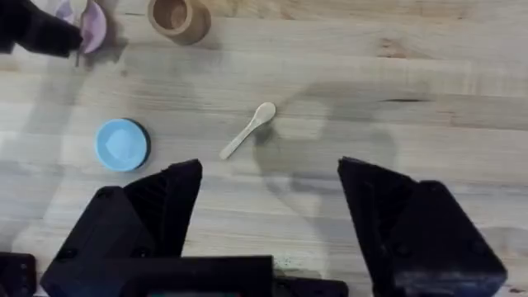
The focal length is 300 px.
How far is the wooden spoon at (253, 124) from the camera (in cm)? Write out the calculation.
Real size ≈ 11.1 cm
Edge pixels: (220, 157), (274, 104)
Apparent size = √((274 - 220)² + (157 - 104)²) = 76 px
Distance = focal length · real size / apparent size = 300 · 11.1 / 76 = 43.8 cm
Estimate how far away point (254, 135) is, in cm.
44.2
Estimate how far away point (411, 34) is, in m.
0.415
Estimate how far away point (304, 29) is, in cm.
42.2
